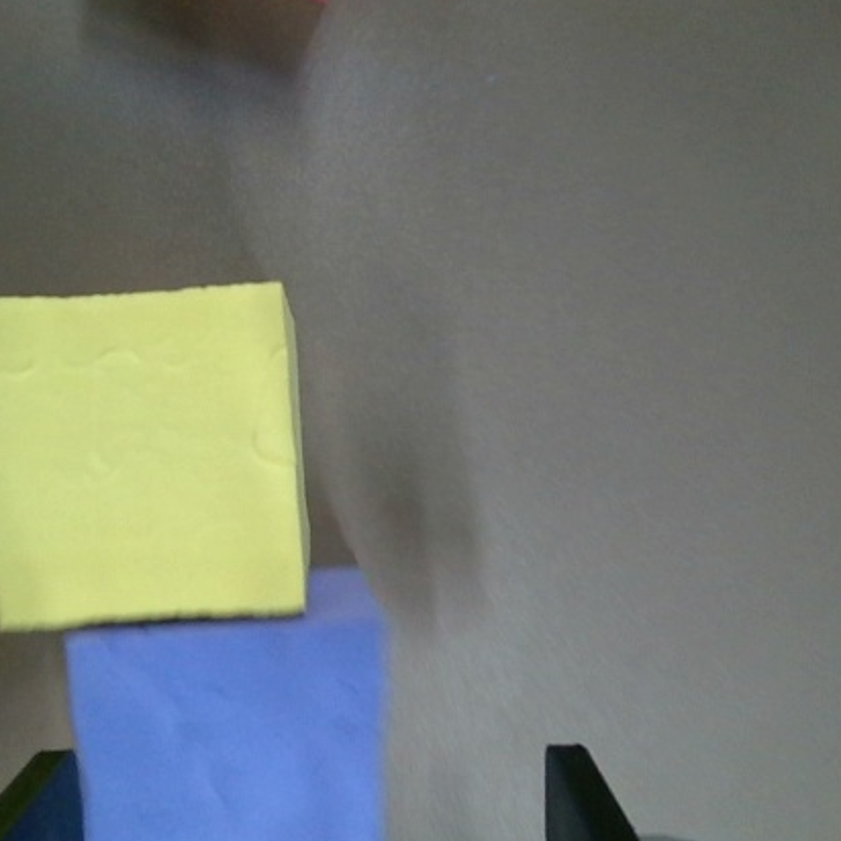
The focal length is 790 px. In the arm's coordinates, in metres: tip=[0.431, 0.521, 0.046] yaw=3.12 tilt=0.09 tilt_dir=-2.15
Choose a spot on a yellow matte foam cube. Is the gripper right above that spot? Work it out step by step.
Yellow matte foam cube: at (137, 415)
Where the gripper would land: (314, 756)
Error right in the picture ≈ -0.033 m
Error up in the picture ≈ 0.071 m
Picture right, in the arm's axes = (cos(yaw), sin(yaw)) = (cos(3.12), sin(3.12)) = (-1.000, 0.022)
Picture up, in the arm's axes = (-sin(yaw), cos(yaw)) = (-0.022, -1.000)
Move = error right × picture right + error up × picture up = -0.033 × (-1.000, 0.022) + 0.071 × (-0.022, -1.000) = (0.031, -0.072) m
Target = tip + move = (0.431, 0.521) + (0.031, -0.072) = (0.462, 0.449) m
Distance to move = √(0.031² + (-0.072)²) = 0.078 m
Lined up (within 0.02 m)? 0.078 ≥ 0.02, so no
